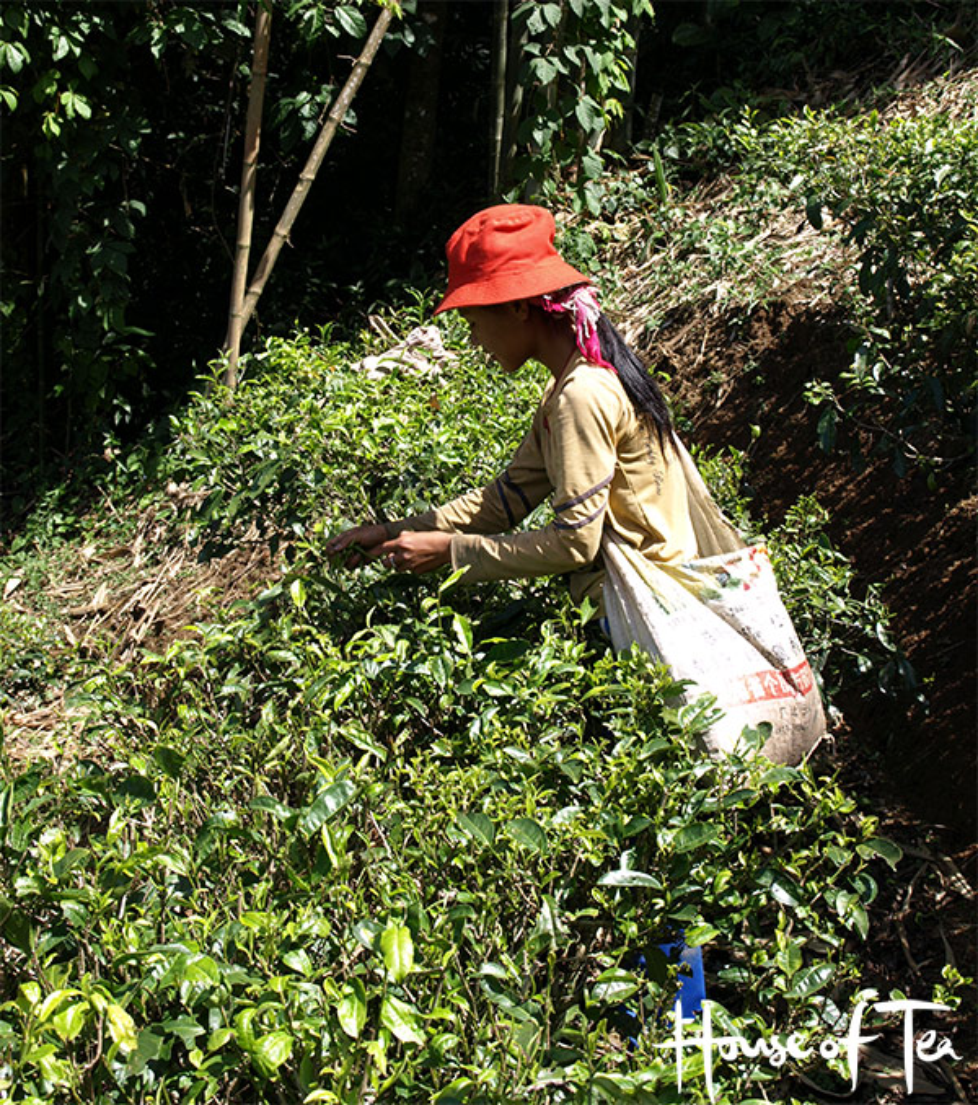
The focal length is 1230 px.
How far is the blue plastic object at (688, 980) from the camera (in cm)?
219.2
